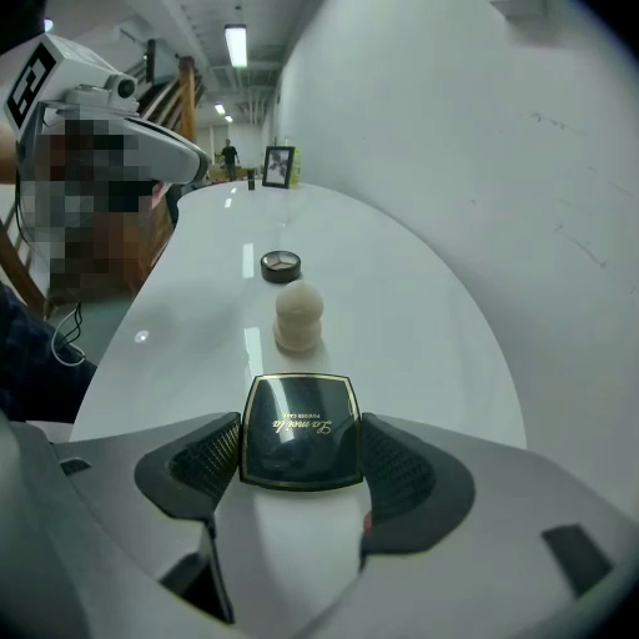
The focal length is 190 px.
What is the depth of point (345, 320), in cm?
18.7
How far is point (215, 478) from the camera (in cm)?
6.7
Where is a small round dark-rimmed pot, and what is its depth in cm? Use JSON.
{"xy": [281, 265], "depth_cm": 21.8}
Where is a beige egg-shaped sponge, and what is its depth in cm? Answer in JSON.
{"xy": [297, 315], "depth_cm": 13.1}
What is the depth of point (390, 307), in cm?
20.6
